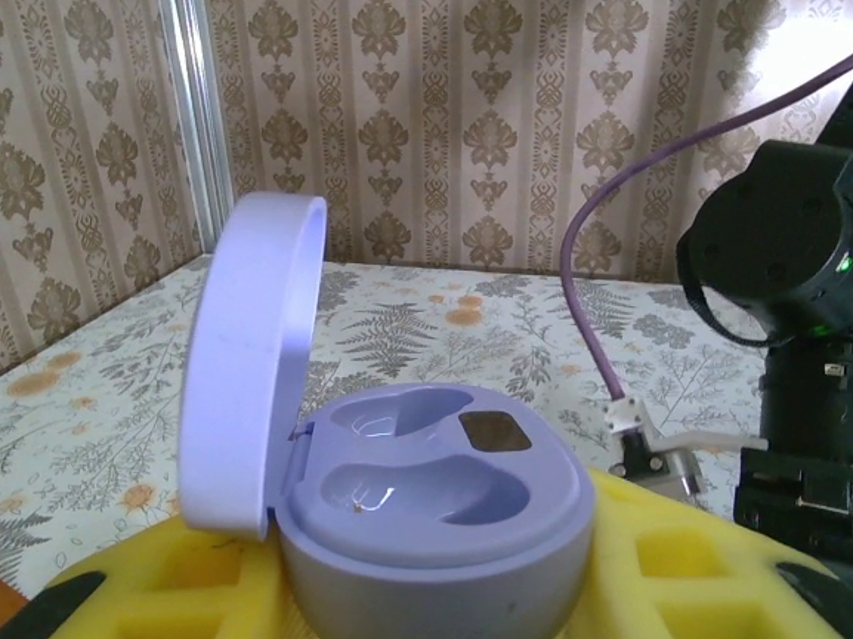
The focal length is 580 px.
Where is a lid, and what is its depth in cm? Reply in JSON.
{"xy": [253, 327], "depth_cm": 5.3}
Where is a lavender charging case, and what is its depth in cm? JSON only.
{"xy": [463, 482], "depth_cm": 7.3}
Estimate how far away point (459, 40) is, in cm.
69.2
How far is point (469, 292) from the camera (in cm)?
68.5
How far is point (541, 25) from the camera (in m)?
0.67
